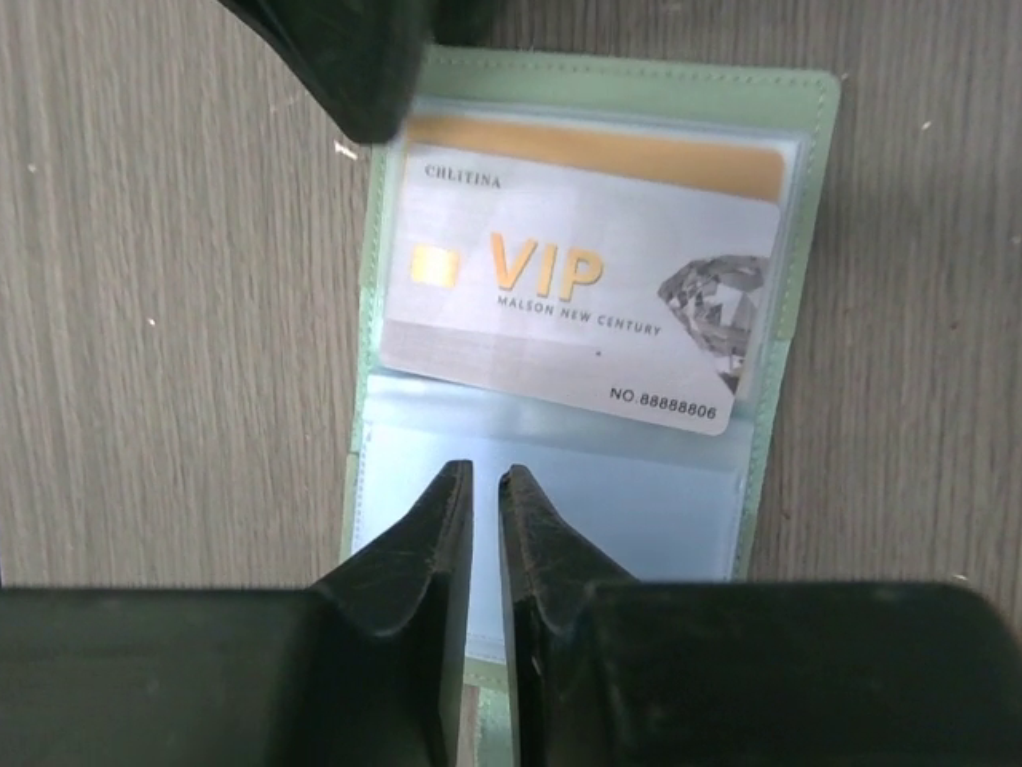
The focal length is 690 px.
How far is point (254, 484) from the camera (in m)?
0.191
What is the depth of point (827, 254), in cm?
16.0
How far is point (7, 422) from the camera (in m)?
0.200
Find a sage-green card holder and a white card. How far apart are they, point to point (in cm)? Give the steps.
Sage-green card holder: pixel (594, 200), depth ~ 15.8 cm
White card: pixel (575, 294), depth ~ 16.1 cm
Gap in the image plane ~ 2.2 cm
Depth gap = 16.1 - 15.8 = 0.3 cm
Straight-line distance = sqrt(gap in the image plane**2 + depth gap**2) = sqrt(2.2**2 + 0.3**2) = 2.2 cm
